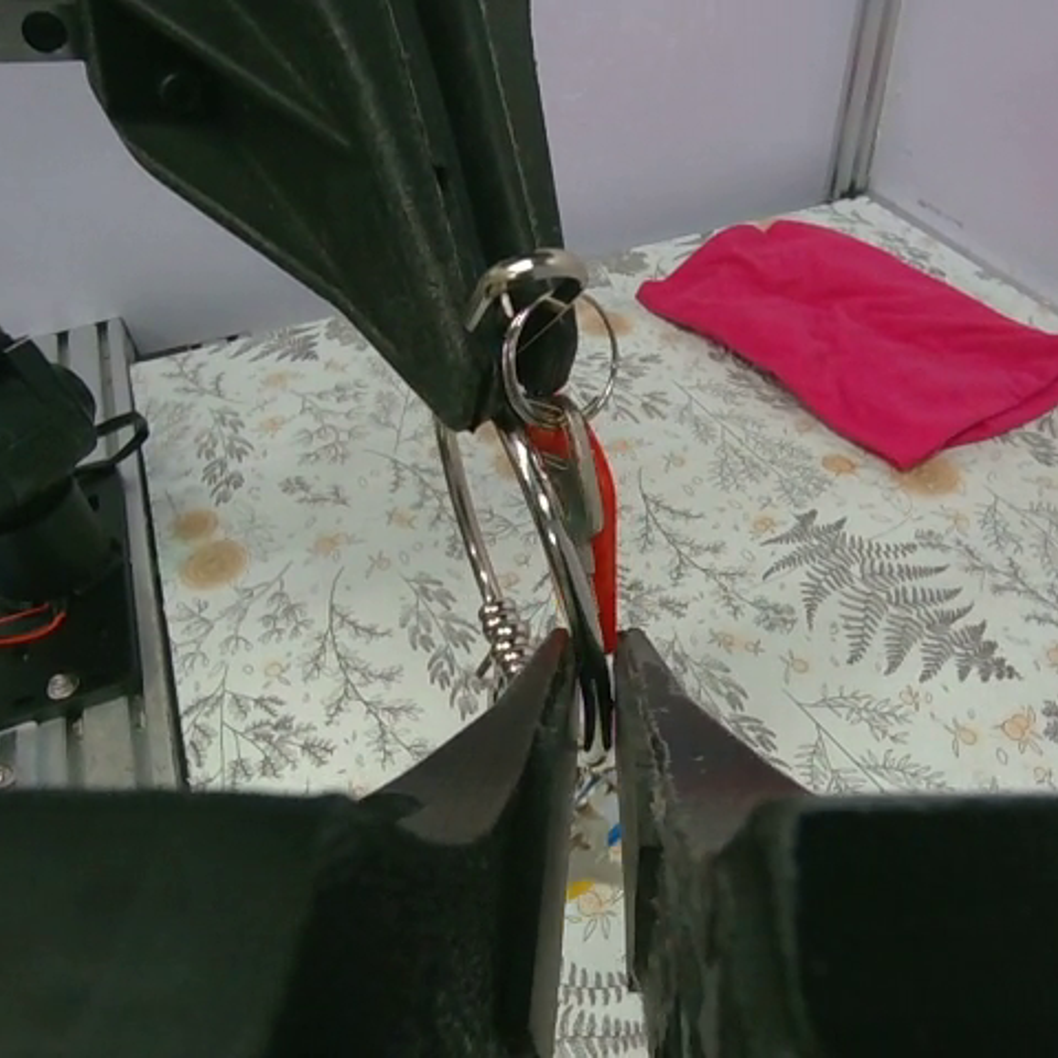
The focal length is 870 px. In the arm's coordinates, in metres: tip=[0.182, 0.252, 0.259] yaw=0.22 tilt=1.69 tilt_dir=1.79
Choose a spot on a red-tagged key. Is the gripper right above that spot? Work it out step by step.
Red-tagged key: pixel (547, 439)
Spot straight below the gripper: (598, 646)
Offset right in the picture ~ -0.006 m
Offset up in the picture ~ 0.000 m
Picture right, in the arm's axes = (cos(yaw), sin(yaw)) = (cos(0.22), sin(0.22)) = (0.976, 0.218)
Picture up, in the arm's axes = (-sin(yaw), cos(yaw)) = (-0.218, 0.976)
Move = offset right * picture right + offset up * picture up = -0.006 * (0.976, 0.218) + 0.000 * (-0.218, 0.976) = (-0.006, -0.001) m
New position = tip + move = (0.182, 0.252) + (-0.006, -0.001) = (0.176, 0.251) m
Distance to move = sqrt((-0.006)**2 + (-0.001)**2) = 0.006 m
Lined up (within 0.02 m)? 0.006 < 0.02, so yes
